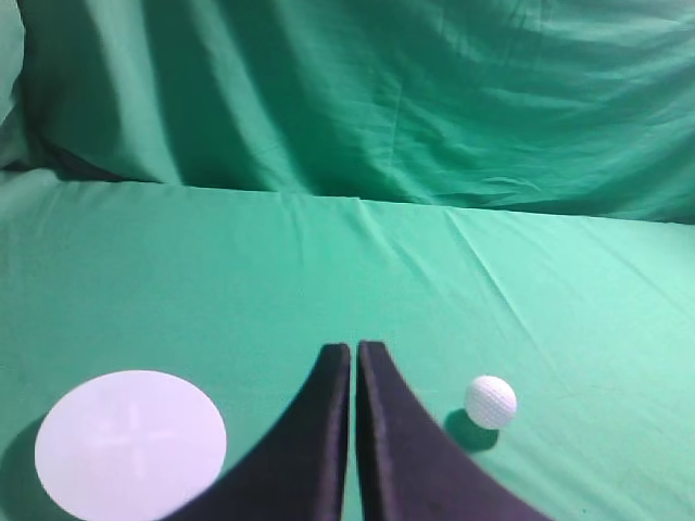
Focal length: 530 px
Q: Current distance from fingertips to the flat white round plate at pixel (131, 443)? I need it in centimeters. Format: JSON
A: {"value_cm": 29}
